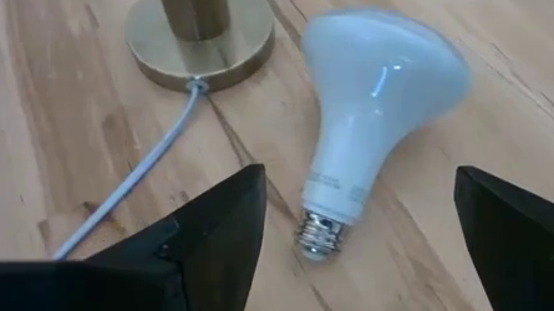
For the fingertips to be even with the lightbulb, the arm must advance 9 centimetres.
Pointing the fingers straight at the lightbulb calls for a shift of 2 centimetres right and 1 centimetre up.
